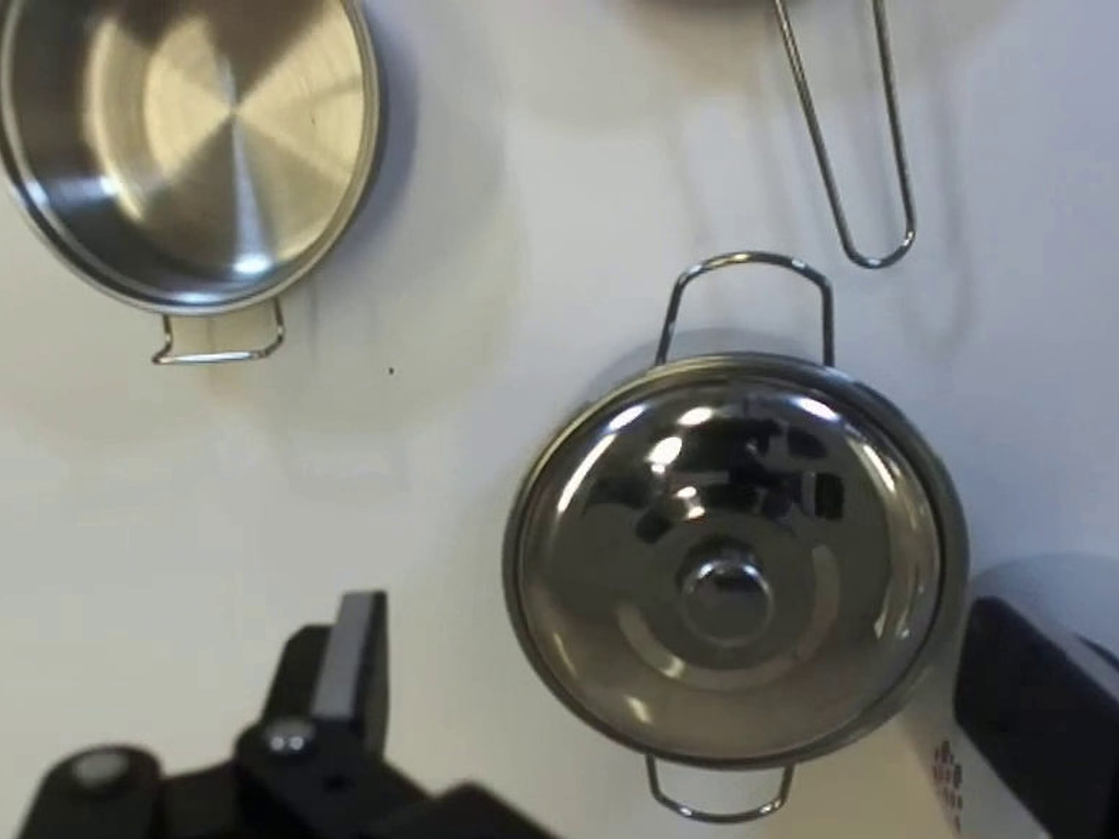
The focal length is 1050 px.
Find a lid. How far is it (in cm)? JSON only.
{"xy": [729, 569], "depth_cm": 23.4}
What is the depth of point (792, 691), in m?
0.243
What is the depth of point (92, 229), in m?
0.269
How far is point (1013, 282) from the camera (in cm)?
26.3
